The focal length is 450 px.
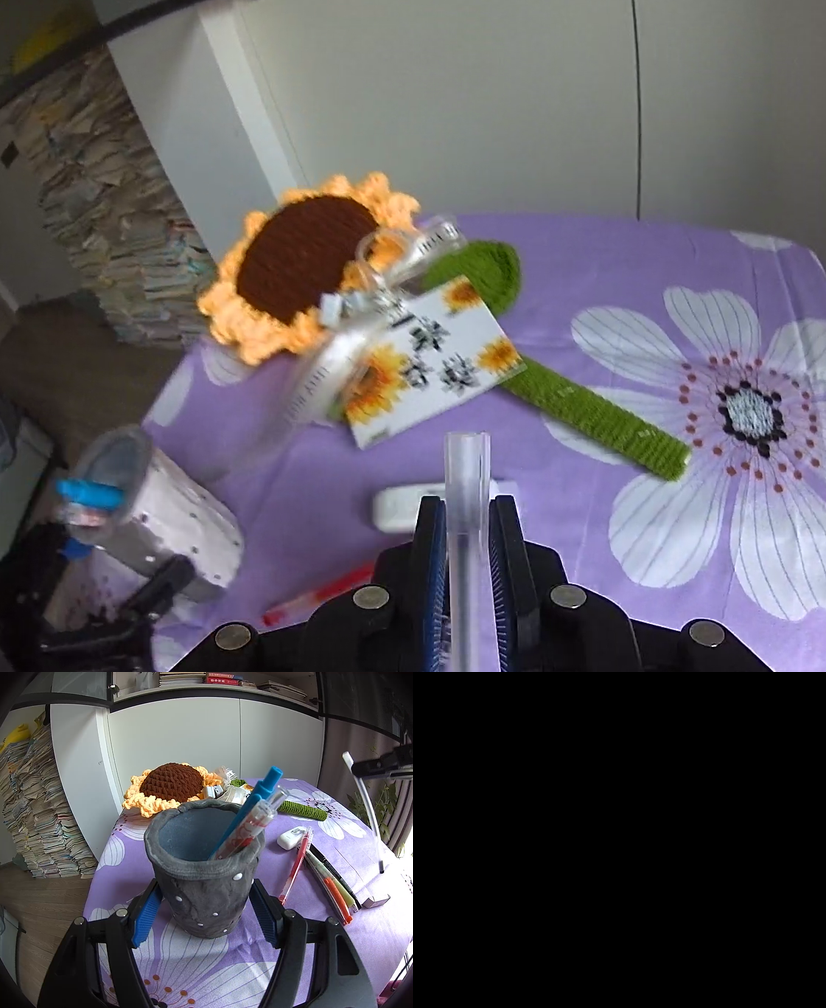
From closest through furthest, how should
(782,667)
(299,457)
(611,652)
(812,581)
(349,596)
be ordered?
(611,652)
(349,596)
(782,667)
(812,581)
(299,457)

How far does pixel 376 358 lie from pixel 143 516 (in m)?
0.172

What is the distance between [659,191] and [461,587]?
601 mm

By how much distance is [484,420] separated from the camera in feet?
0.898

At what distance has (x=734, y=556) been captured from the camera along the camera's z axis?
0.167 metres

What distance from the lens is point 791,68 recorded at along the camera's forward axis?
1.086 feet

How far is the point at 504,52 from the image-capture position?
482 mm

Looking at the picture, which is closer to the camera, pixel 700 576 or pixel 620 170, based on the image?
pixel 700 576

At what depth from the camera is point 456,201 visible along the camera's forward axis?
2.219 feet

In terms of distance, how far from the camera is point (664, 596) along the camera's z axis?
6.61 inches

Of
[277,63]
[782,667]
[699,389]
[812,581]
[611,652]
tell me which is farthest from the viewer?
[277,63]

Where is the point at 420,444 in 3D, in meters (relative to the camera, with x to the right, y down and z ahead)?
(0.004, 0.067, 0.274)

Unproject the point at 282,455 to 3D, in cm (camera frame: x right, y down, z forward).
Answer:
(-9.1, 7.9, 29.6)

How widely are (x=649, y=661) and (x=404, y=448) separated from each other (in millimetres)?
225

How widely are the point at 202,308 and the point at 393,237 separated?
0.609 ft

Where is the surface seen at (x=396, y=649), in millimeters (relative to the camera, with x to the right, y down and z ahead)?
(-4, 54, 66)

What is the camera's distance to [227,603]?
0.226 metres

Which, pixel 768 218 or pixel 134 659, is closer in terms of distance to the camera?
pixel 134 659

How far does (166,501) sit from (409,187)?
58.9 cm

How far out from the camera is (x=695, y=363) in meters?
0.258

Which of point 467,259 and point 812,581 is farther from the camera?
point 467,259

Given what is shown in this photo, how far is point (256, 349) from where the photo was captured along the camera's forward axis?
0.328m

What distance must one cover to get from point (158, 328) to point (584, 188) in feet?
4.380
